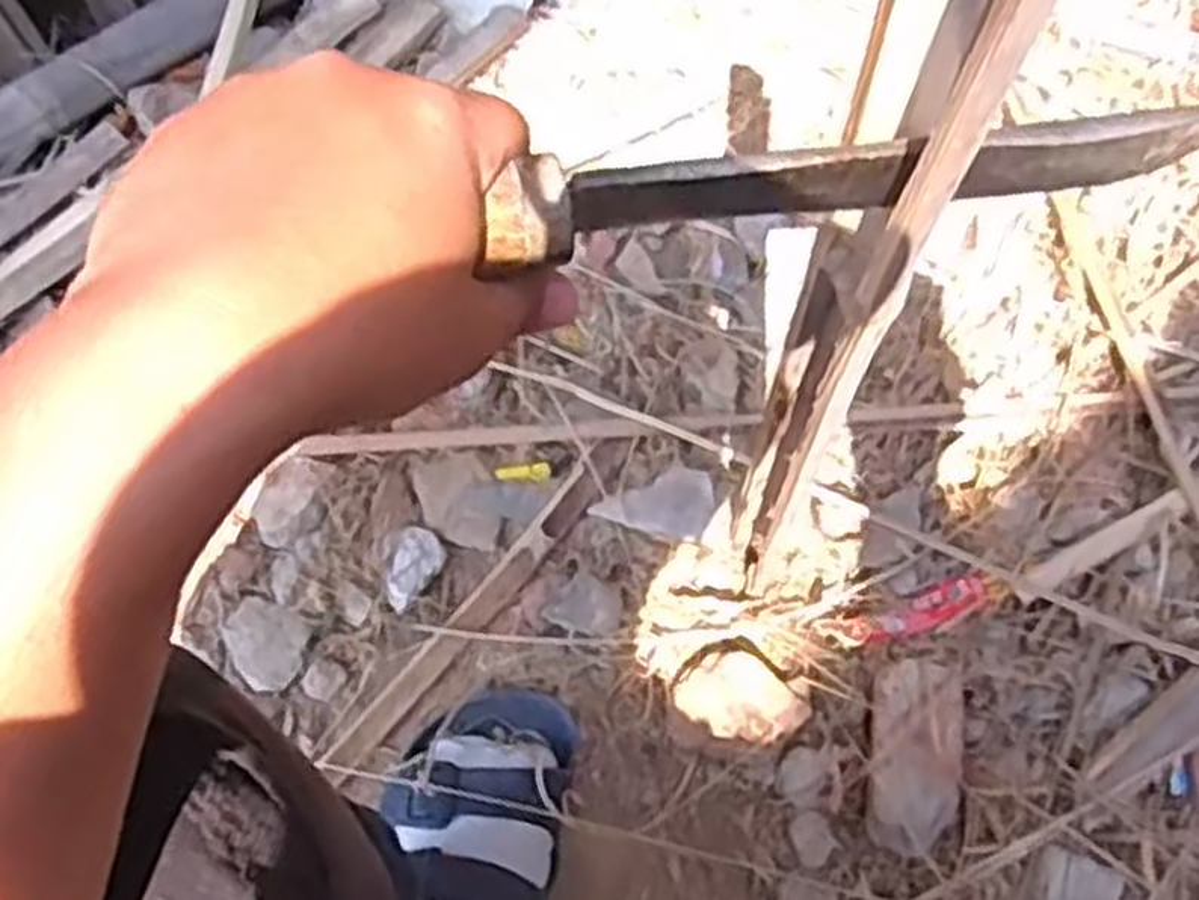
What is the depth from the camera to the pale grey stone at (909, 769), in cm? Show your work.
Edge pixels: (920, 659), (910, 856)
Physical span across the view ≈ 11.7 cm
Span in pixels = √((920 - 910)² + (856 - 659)²) = 197 px
Focal length ≈ 1190 px
Distance = focal length × physical span / span in pixels = 1190 × 11.7 / 197 = 70.7 cm
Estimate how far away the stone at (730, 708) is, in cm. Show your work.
Edge pixels: (667, 705), (811, 705)
Physical span across the view ≈ 9.0 cm
Span in pixels = 811 - 667 = 144 px
Distance = focal length × physical span / span in pixels = 1190 × 9.0 / 144 = 74.4 cm
